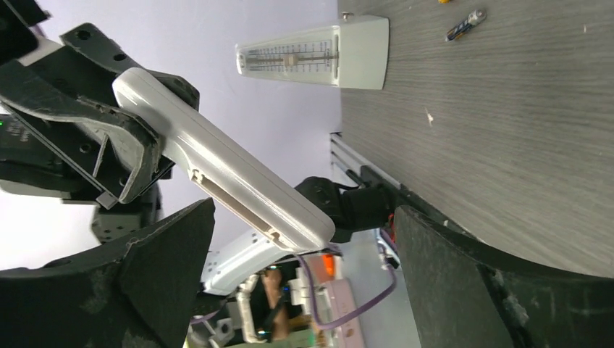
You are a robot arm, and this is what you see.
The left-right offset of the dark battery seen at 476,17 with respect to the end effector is 137 mm right.
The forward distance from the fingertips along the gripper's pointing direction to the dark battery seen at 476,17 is 173 mm.
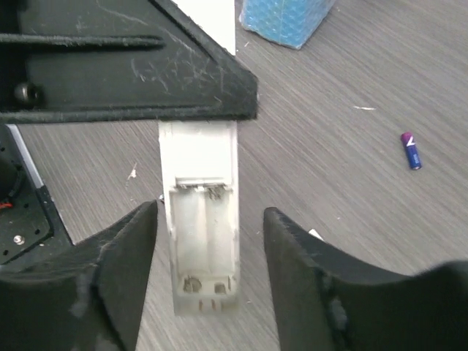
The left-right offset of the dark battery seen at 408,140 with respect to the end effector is 216 mm right.
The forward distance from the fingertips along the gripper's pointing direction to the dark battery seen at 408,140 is 170 mm.
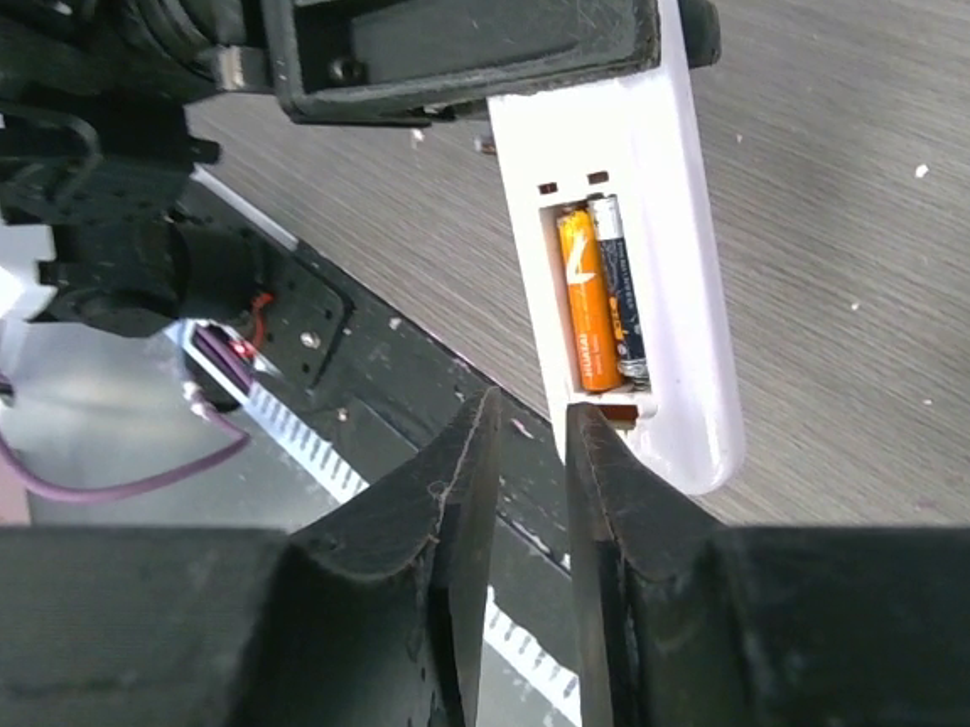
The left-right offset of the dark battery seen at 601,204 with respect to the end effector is 16 mm right.
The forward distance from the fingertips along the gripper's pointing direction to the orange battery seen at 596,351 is 22 mm.
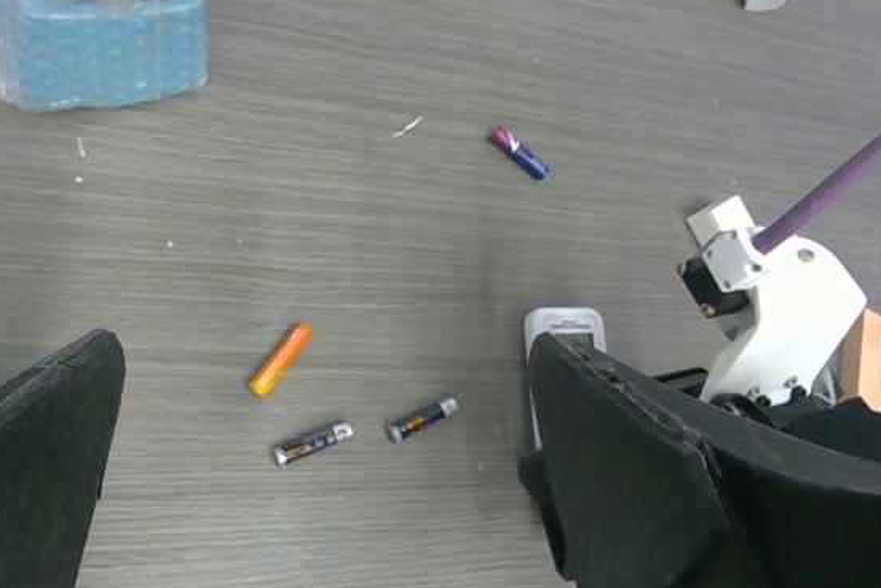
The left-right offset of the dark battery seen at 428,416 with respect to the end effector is 45 mm right.
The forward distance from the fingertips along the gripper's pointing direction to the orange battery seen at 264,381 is 99 mm.
